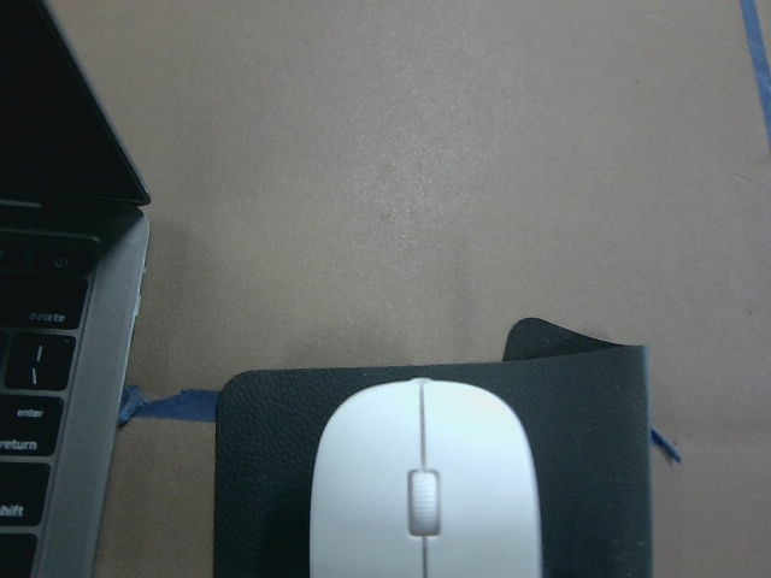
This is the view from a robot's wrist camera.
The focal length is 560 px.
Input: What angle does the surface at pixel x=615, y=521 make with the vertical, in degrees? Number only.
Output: 79
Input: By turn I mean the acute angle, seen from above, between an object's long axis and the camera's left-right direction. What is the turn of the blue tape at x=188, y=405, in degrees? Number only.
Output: 0
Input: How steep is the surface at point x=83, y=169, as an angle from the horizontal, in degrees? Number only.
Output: 84
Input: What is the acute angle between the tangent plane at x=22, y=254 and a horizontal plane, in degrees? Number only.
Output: 2
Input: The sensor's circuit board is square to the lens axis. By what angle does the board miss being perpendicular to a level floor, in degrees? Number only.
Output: 68
